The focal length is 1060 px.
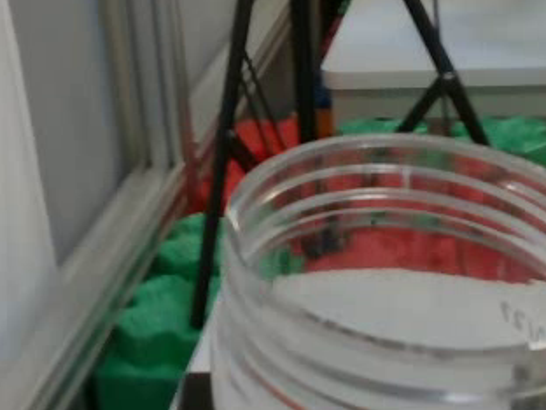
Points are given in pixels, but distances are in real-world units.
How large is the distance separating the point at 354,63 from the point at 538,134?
286mm

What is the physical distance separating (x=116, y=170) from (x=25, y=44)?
27.2 centimetres

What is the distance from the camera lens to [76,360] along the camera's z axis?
952mm

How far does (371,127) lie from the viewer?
1440mm

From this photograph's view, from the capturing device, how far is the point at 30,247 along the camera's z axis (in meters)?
1.040

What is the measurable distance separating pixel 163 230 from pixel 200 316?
231 mm

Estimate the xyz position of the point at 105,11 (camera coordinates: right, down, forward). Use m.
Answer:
(-0.195, -0.227, 1.235)

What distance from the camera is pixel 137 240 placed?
44.99 inches

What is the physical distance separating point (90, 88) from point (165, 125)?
0.445ft

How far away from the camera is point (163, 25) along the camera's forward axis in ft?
4.113

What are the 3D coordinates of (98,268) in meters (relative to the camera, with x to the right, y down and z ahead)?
(-0.177, 0.065, 1.064)

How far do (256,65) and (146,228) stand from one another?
0.638 m

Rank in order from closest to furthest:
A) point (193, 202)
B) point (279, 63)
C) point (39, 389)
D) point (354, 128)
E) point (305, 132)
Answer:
point (39, 389) < point (305, 132) < point (193, 202) < point (354, 128) < point (279, 63)

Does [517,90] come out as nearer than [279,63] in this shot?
Yes

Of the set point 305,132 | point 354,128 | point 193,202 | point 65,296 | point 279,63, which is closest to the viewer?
point 65,296

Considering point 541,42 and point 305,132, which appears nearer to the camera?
point 305,132

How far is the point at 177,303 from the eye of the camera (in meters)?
1.063

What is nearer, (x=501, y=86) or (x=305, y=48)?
(x=305, y=48)

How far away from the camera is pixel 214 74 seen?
1.597 m

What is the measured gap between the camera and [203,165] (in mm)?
1356

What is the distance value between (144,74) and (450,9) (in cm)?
66.2

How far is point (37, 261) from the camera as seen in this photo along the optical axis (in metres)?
1.052

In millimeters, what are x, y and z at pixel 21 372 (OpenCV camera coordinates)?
(-215, 144, 889)
